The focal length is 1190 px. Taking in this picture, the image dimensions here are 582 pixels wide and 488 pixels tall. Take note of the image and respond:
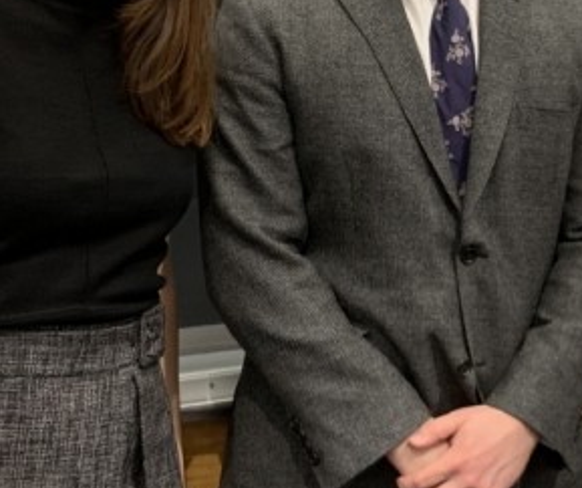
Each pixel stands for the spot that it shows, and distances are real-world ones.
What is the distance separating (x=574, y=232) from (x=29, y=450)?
0.79 m

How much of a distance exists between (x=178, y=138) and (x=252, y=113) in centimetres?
14

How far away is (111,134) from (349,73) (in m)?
0.34

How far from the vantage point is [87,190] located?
132 centimetres

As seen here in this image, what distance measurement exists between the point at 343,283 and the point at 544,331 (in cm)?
28

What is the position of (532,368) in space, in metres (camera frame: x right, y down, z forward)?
(0.32, 0.17, 1.57)

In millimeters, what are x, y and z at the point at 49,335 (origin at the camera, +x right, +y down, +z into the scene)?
(-262, 99, 1337)

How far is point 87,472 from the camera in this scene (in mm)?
1355

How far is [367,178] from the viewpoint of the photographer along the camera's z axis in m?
1.54

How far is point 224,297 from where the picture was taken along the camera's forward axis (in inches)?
61.8

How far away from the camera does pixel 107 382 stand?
1381mm

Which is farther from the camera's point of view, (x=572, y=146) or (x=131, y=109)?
(x=572, y=146)

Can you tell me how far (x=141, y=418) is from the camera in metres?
1.41

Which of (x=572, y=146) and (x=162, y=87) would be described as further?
(x=572, y=146)

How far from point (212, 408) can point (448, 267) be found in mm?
468

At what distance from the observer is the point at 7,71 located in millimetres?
1283

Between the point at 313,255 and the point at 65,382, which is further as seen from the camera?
the point at 313,255

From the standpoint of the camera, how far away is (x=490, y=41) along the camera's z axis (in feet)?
5.21

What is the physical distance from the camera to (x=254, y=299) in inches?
60.1

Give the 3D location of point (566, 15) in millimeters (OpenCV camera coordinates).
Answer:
(389, -323, 1639)

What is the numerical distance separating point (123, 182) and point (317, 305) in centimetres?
31
